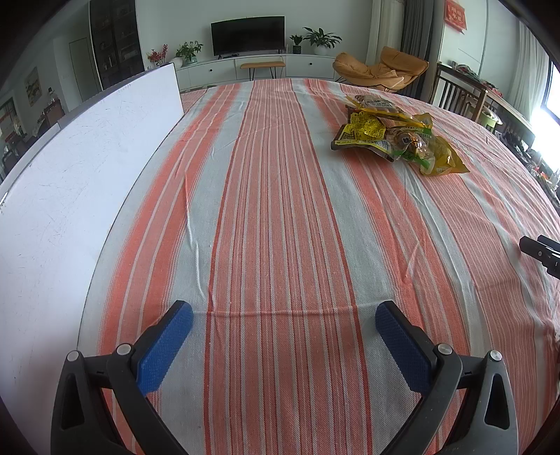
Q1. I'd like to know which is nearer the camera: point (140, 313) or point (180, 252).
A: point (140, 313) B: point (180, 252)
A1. A

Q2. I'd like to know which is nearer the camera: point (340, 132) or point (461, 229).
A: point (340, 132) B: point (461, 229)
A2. B

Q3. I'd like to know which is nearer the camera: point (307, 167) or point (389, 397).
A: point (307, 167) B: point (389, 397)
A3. B

